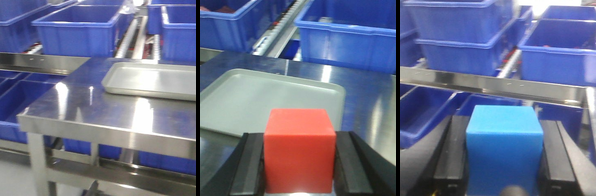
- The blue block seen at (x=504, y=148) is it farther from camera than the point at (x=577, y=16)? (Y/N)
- N
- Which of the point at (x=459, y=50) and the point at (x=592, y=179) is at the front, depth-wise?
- the point at (x=592, y=179)
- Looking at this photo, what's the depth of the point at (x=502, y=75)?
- 92.5 cm
